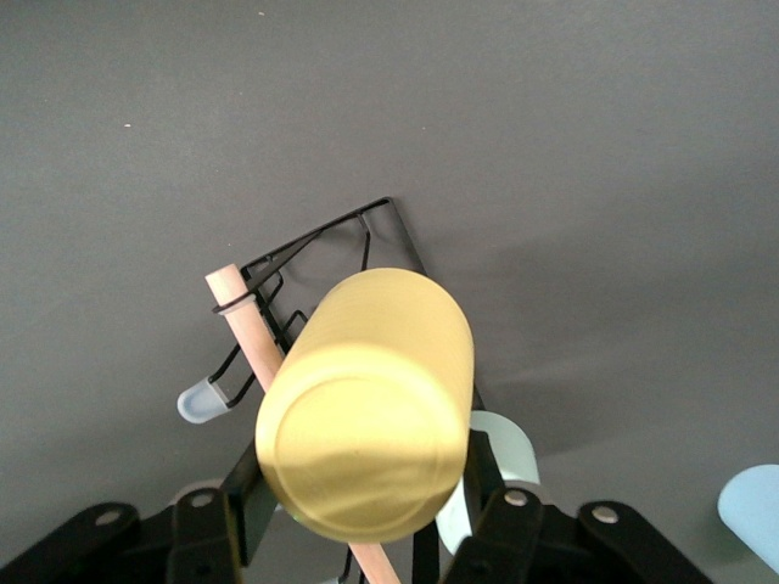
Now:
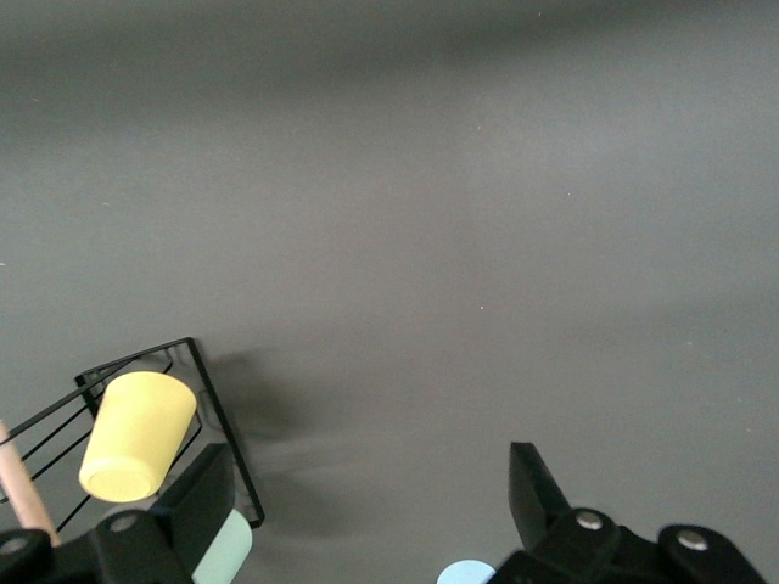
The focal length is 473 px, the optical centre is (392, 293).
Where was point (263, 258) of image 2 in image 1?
[489, 64]
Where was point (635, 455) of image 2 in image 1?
out of view
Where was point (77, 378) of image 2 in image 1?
[242, 271]
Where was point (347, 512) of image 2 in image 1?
[603, 418]
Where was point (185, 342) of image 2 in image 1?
[380, 205]
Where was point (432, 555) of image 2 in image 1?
[716, 463]
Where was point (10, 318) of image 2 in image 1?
[145, 201]
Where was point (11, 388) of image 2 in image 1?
[155, 299]
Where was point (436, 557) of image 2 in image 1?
[721, 466]
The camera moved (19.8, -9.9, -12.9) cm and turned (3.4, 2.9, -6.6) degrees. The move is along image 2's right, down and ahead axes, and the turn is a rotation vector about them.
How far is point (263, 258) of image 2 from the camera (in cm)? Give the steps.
In image 1: (489, 64)
Lens distortion: small
Without the rotation = (489, 64) rotated by (-3.4, -2.9, 6.6) degrees = (485, 110)
Shift in x = 485 - 263 = 222 px
Pixels from centre = 485 - 392 = 93 px
Depth = (focal length * move right - pixels from centre * move ahead) / shift = (473 * 19.8 - 93 * (-12.9)) / 222 = (9365.4 - (-1199.7)) / 222 = 10565.1 / 222 = 47.6 cm
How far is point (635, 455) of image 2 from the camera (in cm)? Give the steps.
In image 1: out of view, so can't triangulate
Depth by eye ≈ 51.1 cm
